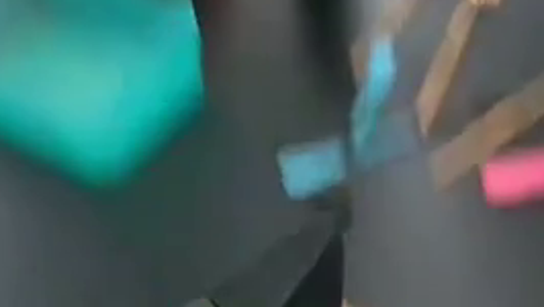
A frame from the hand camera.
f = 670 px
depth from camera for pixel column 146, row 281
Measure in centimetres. 40.4 cm
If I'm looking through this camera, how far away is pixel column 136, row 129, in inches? 18.1 in
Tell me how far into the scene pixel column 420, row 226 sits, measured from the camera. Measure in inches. 15.6 in
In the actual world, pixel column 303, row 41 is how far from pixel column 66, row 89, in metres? 0.177 m
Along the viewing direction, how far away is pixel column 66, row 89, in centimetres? 51.8 cm
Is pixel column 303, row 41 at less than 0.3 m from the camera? No
